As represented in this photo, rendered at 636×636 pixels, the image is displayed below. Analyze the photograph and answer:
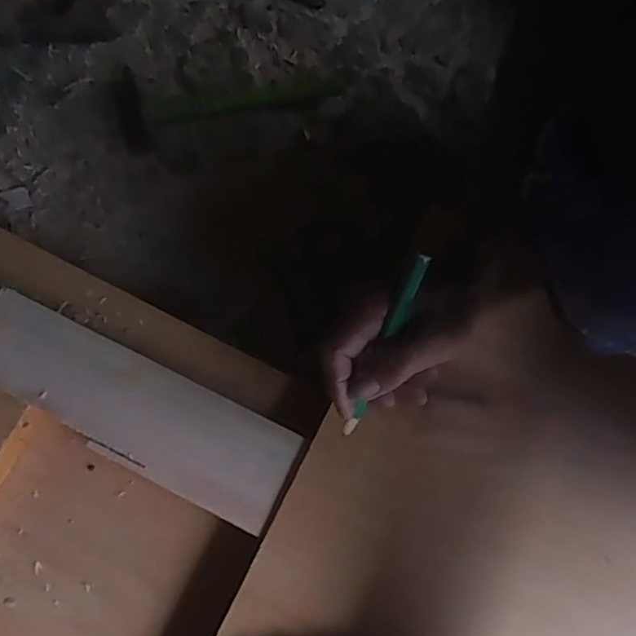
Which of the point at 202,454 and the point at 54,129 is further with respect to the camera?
the point at 54,129

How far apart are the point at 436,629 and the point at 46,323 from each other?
1.196 feet

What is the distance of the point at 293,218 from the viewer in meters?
0.574

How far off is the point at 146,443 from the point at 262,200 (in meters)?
0.282

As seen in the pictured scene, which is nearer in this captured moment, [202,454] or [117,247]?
[202,454]

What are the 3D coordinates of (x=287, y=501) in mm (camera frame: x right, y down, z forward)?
(-22, 131, 394)

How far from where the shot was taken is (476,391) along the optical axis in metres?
0.417

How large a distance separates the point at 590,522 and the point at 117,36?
671 millimetres

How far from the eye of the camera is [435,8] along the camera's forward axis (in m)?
0.667

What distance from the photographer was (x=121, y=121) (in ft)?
1.950

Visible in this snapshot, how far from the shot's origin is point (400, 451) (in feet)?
1.334

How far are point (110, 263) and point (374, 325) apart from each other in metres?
0.329

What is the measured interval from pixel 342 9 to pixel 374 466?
1.742 ft

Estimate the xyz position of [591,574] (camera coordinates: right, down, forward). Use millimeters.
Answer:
(195, 183, 388)

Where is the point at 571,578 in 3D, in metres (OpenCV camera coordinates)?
(0.180, 0.185, 0.387)

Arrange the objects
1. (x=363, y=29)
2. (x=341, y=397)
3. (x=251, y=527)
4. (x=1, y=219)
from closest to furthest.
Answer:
(x=341, y=397) → (x=251, y=527) → (x=1, y=219) → (x=363, y=29)

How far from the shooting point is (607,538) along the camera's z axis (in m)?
0.398

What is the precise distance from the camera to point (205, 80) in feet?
2.011

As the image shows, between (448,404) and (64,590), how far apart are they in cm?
31.4

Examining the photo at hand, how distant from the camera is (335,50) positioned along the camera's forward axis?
2.115ft

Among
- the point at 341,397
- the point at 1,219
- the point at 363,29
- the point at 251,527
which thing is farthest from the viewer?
the point at 363,29

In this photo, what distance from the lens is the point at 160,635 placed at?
1.281ft

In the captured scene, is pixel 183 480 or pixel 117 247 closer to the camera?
pixel 183 480
